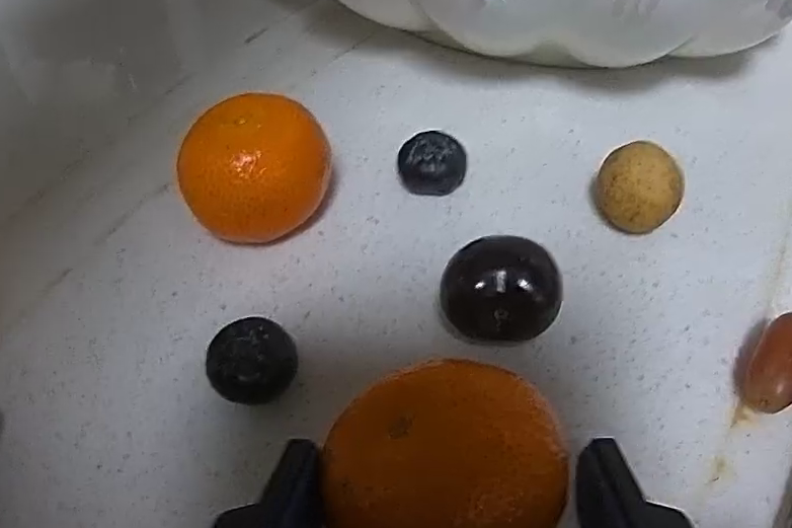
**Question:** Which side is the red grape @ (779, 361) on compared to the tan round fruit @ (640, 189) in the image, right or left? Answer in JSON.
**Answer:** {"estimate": "right"}

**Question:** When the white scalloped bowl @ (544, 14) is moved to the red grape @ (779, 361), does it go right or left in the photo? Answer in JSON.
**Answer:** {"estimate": "right"}

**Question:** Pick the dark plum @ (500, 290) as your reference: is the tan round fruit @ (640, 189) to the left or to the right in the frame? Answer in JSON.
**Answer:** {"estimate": "right"}

